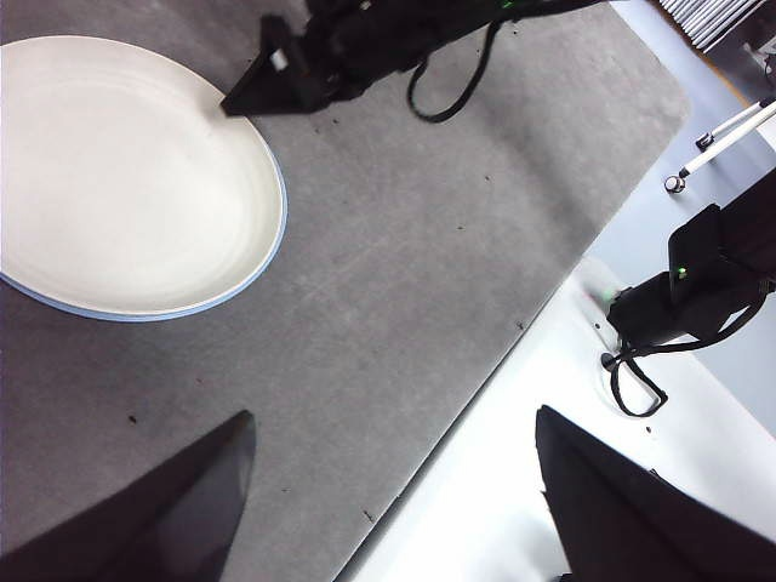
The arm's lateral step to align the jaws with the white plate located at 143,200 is 16.6 centimeters to the left.
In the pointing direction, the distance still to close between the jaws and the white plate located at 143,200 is 25.2 centimeters.
